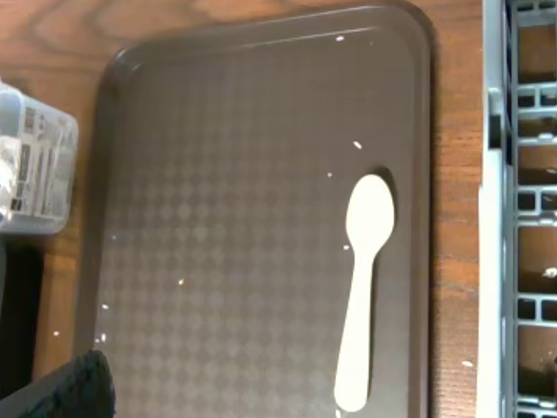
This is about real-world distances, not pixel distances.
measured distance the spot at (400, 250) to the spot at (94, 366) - 28 centimetres
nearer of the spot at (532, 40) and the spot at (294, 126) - the spot at (532, 40)
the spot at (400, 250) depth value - 35 centimetres
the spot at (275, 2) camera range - 42 centimetres
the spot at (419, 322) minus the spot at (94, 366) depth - 24 centimetres
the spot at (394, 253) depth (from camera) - 35 centimetres
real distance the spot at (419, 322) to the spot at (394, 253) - 5 centimetres
